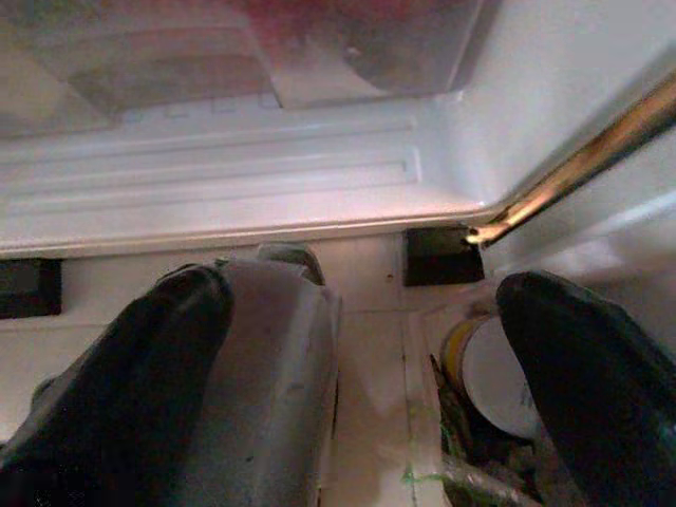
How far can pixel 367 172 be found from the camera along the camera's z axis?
1.403 feet

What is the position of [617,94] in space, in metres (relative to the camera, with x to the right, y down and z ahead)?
(0.122, -0.068, 0.187)

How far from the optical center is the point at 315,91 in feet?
1.322

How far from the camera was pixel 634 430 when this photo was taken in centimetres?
6.2

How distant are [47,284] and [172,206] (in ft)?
0.669

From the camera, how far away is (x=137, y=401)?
0.063 m

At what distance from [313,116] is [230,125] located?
0.266 ft

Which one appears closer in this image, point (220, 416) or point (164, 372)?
point (164, 372)

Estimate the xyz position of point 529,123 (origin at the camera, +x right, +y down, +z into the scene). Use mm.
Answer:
(126, -83, 282)

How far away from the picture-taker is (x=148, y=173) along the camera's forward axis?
1.381ft

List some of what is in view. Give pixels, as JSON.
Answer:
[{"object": "white-lidded container", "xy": [491, 374]}]

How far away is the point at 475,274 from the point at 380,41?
26.8 cm

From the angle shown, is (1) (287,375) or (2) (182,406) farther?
(1) (287,375)

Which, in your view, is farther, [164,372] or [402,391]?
[402,391]

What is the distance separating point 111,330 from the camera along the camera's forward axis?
7.0 centimetres

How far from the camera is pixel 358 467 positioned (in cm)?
48.6

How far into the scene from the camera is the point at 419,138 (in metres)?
0.401

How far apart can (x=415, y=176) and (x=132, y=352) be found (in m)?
0.388
